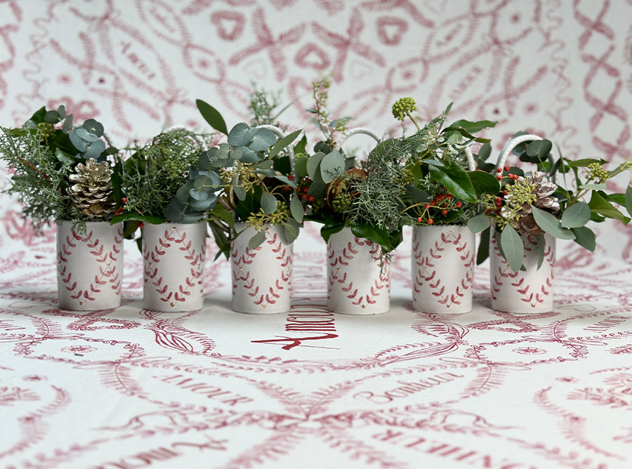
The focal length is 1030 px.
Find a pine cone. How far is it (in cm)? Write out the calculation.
Position in the image: (93, 189)
Edges: (87, 160), (97, 218)
Size in pixels = sqrt((97 - 87)**2 + (218 - 160)**2) = 59 px
Physical size ~ 5.6 cm
Distance = focal length * physical size / size in pixels = 1030 * 5.6 / 59 = 97.8 cm
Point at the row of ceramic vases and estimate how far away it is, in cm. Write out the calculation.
Position in the image: (274, 271)
Edges: (60, 264), (552, 278)
Size in pixels = sqrt((552 - 60)**2 + (278 - 264)**2) = 492 px
Physical size ~ 47.9 cm
Distance = focal length * physical size / size in pixels = 1030 * 47.9 / 492 = 100.3 cm
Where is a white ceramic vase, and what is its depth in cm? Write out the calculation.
Position in the image: (261, 272)
Edges: (253, 228), (261, 314)
Size in pixels = sqrt((261 - 253)**2 + (314 - 228)**2) = 86 px
Physical size ~ 8.4 cm
Distance = focal length * physical size / size in pixels = 1030 * 8.4 / 86 = 100.6 cm
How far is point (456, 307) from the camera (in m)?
1.021
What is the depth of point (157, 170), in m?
0.975
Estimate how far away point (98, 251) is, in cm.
99.0
